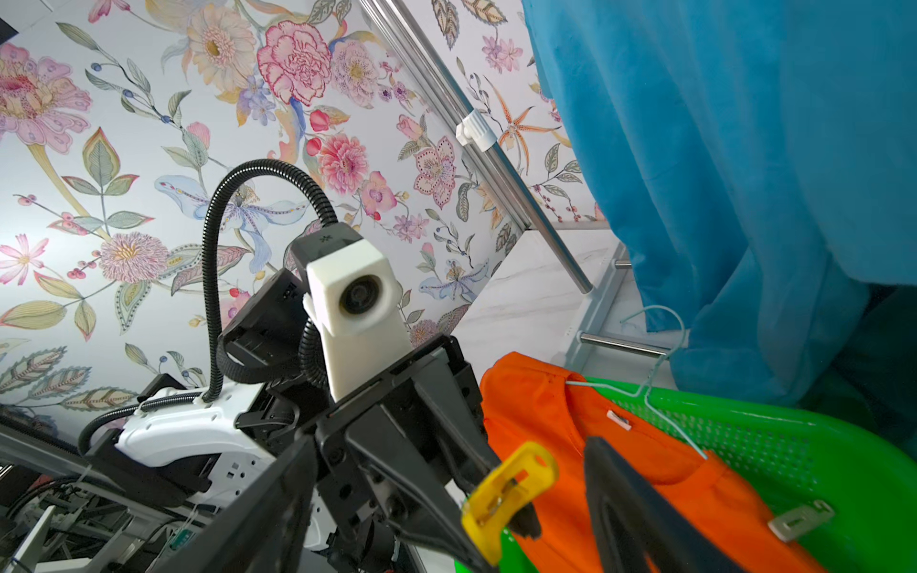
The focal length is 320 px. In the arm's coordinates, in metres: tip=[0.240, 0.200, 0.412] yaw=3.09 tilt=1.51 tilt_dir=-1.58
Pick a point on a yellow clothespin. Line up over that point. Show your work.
Yellow clothespin: at (507, 500)
Going straight down, the gripper lands at: (502, 501)
Error right in the picture ~ 0.001 m
Error up in the picture ~ 0.001 m
Picture right, in the arm's axes = (cos(yaw), sin(yaw)) = (cos(3.09), sin(3.09)) = (-0.999, 0.052)
Picture up, in the arm's axes = (-sin(yaw), cos(yaw)) = (-0.052, -0.999)
Move = error right * picture right + error up * picture up = 0.001 * (-0.999, 0.052) + 0.001 * (-0.052, -0.999) = (-0.001, -0.001) m
Target = tip + move = (0.240, 0.200) + (-0.001, -0.001) = (0.239, 0.199) m
Length of the move = sqrt((-0.001)**2 + (-0.001)**2) = 0.001 m
Lined up already (within 0.02 m)? 0.001 < 0.02, so yes
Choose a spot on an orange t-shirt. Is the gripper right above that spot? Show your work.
Orange t-shirt: at (549, 412)
Going straight down, the gripper lands at: (502, 501)
Error right in the picture ~ -0.059 m (measured in the arm's xy plane; from this camera angle, the point appears right of the landing spot)
Error up in the picture ~ 0.221 m
Picture right, in the arm's axes = (cos(yaw), sin(yaw)) = (cos(3.09), sin(3.09)) = (-0.999, 0.052)
Picture up, in the arm's axes = (-sin(yaw), cos(yaw)) = (-0.052, -0.999)
Move = error right * picture right + error up * picture up = -0.059 * (-0.999, 0.052) + 0.221 * (-0.052, -0.999) = (0.047, -0.224) m
Target = tip + move = (0.240, 0.200) + (0.047, -0.224) = (0.287, -0.024) m
Length of the move = sqrt(0.047**2 + (-0.224)**2) = 0.229 m
Lined up (within 0.02 m)? 0.229 >= 0.02, so no
